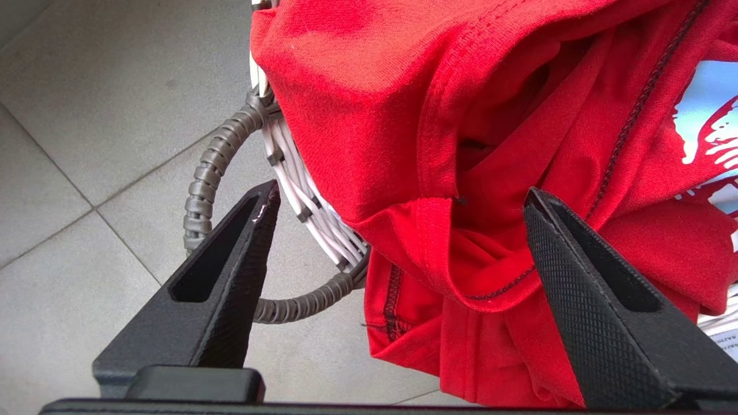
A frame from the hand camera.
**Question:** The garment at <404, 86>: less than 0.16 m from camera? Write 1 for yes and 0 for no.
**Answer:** 1

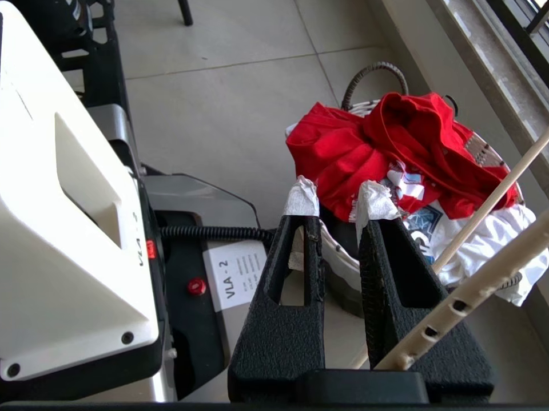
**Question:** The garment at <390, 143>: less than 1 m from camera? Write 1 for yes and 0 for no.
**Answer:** 1

